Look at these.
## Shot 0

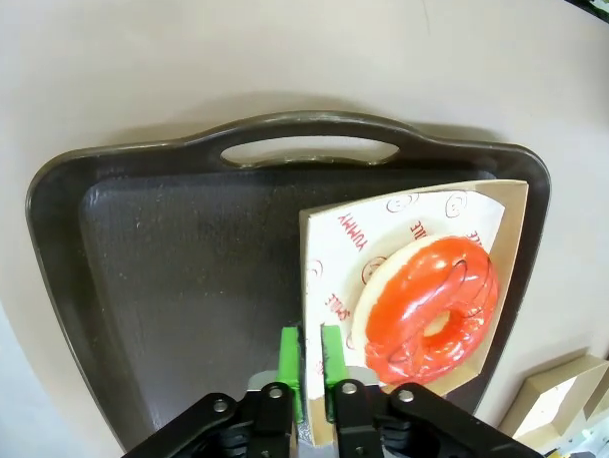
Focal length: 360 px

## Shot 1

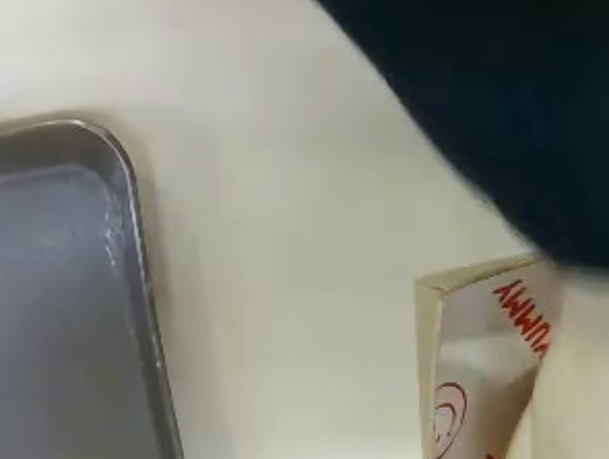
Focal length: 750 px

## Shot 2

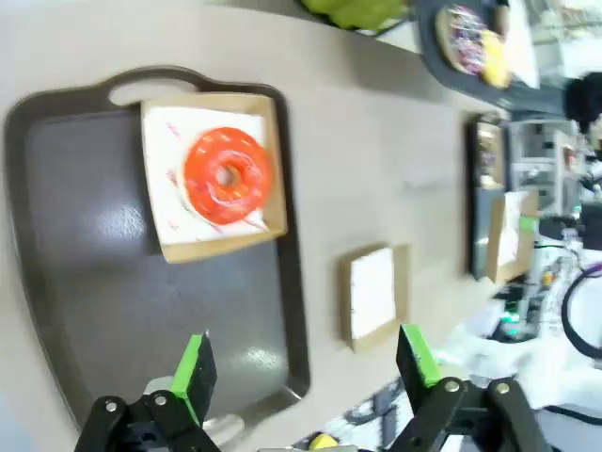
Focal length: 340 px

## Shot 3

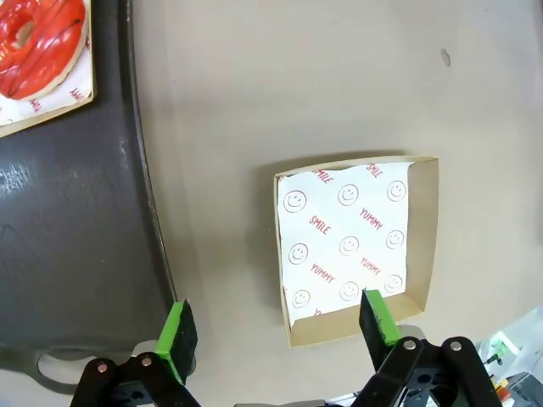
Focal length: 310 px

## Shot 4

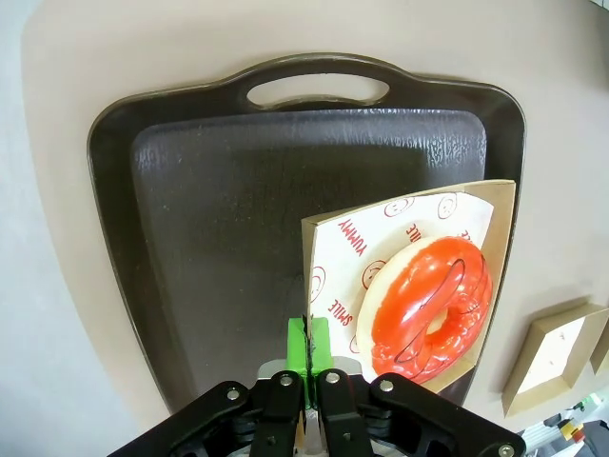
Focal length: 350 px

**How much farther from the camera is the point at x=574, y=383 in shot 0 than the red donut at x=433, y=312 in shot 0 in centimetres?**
Close to 16.4cm.

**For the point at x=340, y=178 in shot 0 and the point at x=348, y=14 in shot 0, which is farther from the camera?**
The point at x=340, y=178 in shot 0 is deeper.

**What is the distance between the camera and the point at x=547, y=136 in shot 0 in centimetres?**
About 19.6cm from the camera.

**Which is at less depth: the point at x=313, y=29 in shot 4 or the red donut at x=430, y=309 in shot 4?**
It looks like the red donut at x=430, y=309 in shot 4 is nearer.

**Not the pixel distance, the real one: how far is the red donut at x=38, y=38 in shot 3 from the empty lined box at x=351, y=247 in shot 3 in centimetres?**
Around 28.8cm, point to point.

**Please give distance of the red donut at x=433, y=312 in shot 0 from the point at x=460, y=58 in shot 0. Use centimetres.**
Looks like 13.6cm.

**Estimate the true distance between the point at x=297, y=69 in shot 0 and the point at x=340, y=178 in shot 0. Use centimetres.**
About 5.9cm, straight-line.

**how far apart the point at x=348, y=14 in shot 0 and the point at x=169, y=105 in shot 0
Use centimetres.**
approx 9.8cm

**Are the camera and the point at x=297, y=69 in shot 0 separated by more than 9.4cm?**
yes

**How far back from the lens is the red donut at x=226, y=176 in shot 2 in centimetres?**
The depth is 31.2cm.

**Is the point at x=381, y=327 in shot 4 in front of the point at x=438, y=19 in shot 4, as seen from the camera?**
yes

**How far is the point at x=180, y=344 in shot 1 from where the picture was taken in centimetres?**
It's roughly 34.3cm from the lens.

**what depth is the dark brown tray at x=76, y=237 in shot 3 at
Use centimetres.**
Approximately 20.9cm.

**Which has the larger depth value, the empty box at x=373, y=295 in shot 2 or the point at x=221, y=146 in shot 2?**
The empty box at x=373, y=295 in shot 2 lies farther out.

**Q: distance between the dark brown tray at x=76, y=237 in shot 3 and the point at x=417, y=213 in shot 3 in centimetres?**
Straight line: 28.6cm.

